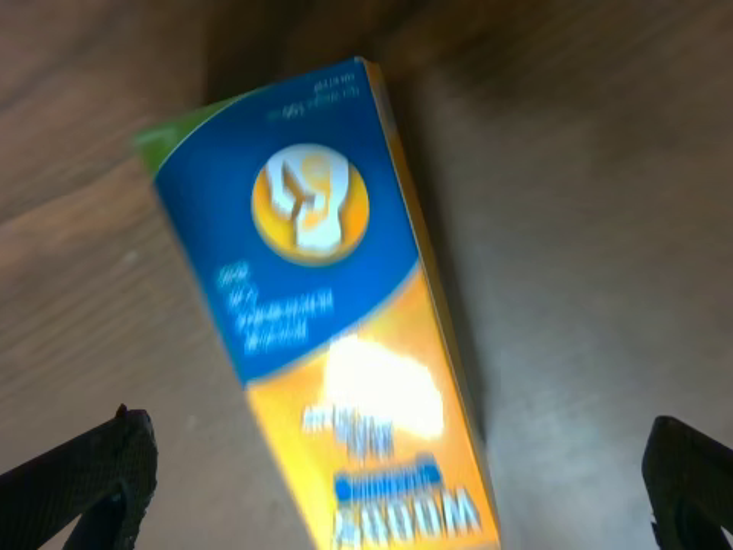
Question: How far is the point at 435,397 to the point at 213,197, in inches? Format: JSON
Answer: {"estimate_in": 2.9}

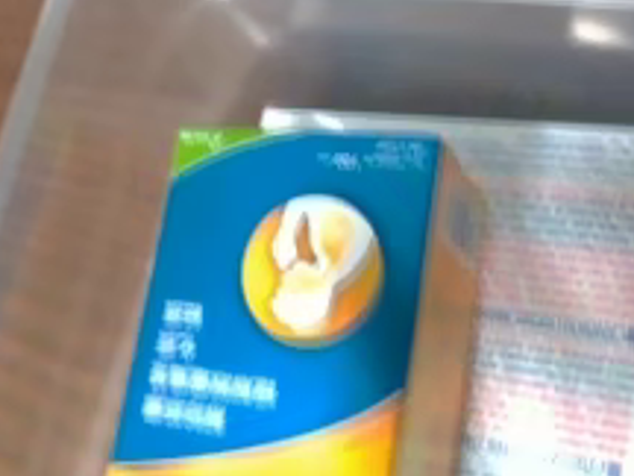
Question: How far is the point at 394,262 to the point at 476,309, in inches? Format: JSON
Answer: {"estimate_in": 1.3}

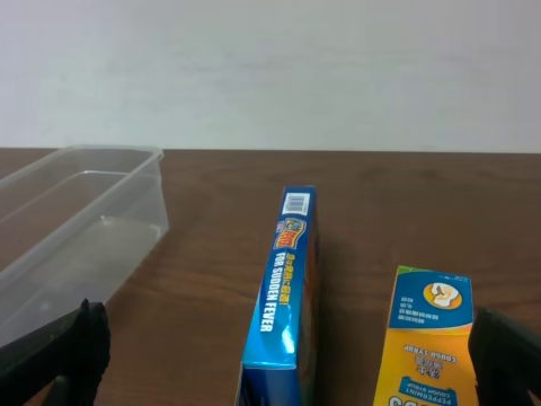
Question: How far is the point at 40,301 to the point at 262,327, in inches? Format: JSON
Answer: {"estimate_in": 7.4}

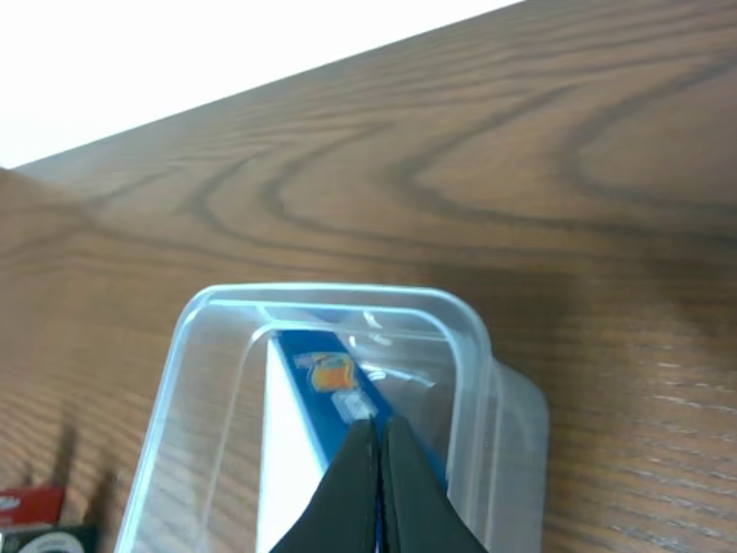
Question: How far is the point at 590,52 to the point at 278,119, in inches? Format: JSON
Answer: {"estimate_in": 8.7}

